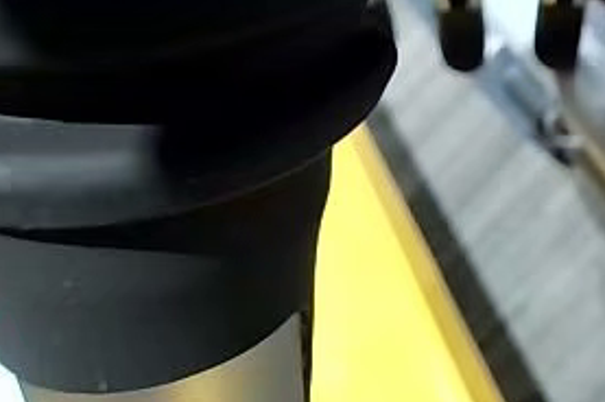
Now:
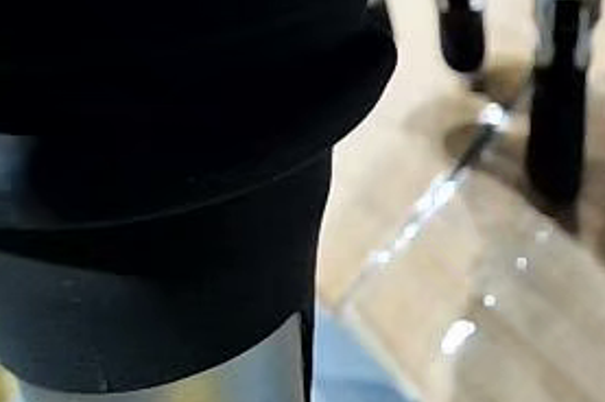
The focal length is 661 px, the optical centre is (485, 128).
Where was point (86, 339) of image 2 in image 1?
on the gripper
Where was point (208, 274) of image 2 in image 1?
on the gripper
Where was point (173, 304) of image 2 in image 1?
on the gripper
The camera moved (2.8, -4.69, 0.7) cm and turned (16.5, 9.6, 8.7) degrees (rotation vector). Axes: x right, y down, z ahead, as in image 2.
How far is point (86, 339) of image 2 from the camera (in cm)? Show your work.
In image 1: it moves with the camera, so can't triangulate
Depth by eye ~ 6.2 cm
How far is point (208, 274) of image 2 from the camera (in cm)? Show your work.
In image 1: it moves with the camera, so can't triangulate
Depth by eye ~ 6.2 cm
